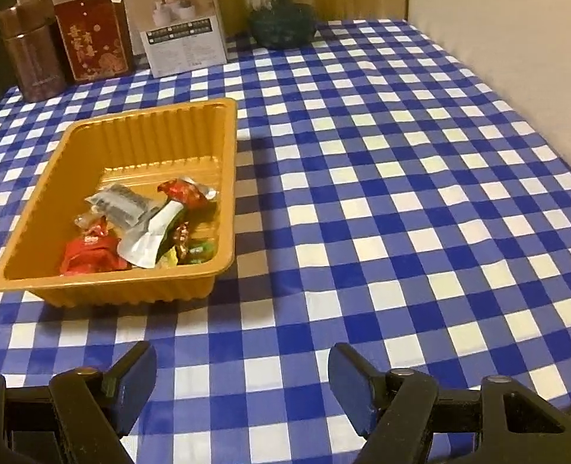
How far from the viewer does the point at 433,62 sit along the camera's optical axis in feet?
2.176

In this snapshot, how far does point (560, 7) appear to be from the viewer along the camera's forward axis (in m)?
0.391

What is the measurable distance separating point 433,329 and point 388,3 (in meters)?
0.714

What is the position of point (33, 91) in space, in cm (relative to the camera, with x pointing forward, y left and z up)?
(65.9, 43.5, 25.3)

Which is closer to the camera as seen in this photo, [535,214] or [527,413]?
[527,413]

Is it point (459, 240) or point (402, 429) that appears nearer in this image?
point (402, 429)

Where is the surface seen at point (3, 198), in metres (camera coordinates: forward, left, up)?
(0.477, 0.354, 0.045)

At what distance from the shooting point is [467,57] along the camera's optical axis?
63.6cm

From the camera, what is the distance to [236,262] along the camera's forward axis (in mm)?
382

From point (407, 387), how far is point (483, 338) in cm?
26.6

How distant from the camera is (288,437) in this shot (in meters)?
0.271

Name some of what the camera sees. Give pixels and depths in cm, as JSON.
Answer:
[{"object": "white pouch", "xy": [148, 235], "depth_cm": 39.7}, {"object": "orange plastic tray", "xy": [29, 214], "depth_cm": 37.0}, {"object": "red packet", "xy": [86, 253], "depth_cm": 37.8}, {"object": "grey packet", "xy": [119, 203], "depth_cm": 41.9}]

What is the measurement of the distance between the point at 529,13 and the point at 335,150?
1.059ft

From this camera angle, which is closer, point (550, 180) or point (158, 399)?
point (158, 399)

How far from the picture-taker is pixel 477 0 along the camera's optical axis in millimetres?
558

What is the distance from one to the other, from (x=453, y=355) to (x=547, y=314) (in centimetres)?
9.7

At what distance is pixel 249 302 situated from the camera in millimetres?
352

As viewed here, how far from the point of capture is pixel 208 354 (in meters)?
0.319
